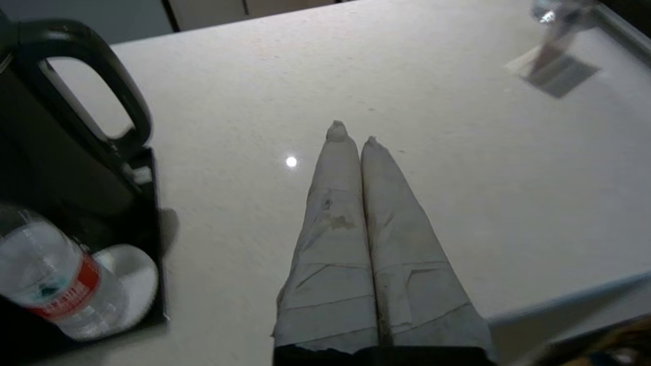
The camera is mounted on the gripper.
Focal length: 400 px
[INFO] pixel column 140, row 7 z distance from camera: 64 inches
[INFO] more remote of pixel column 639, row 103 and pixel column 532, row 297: pixel column 639, row 103
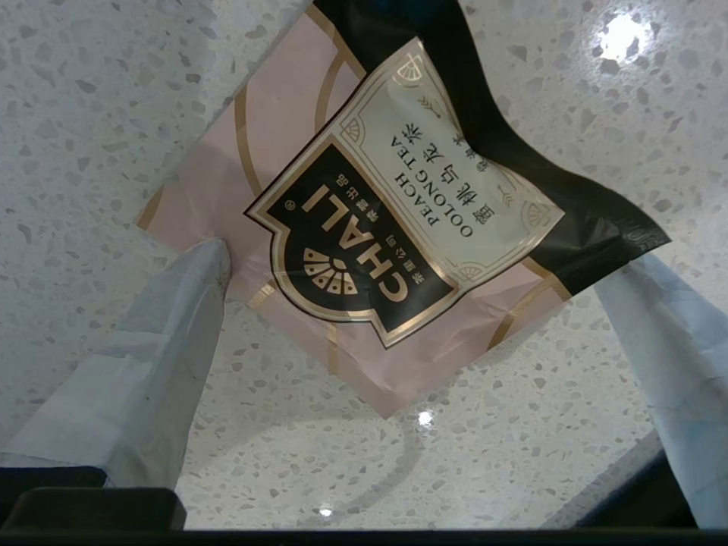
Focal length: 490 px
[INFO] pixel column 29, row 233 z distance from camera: 5 inches
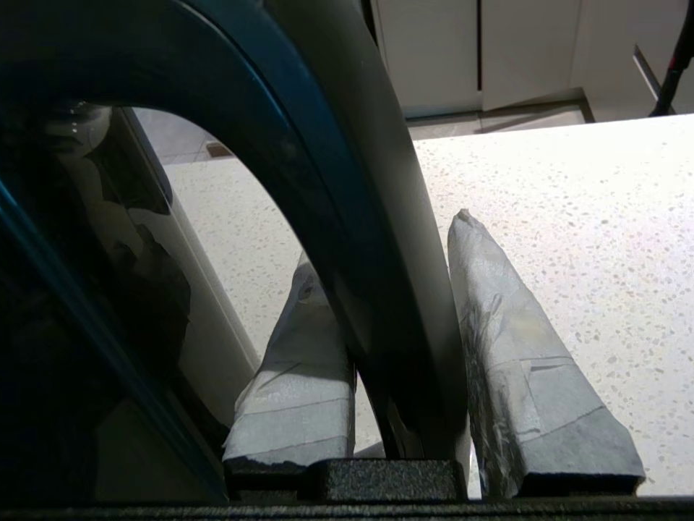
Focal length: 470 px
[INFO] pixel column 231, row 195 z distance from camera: 18 inches
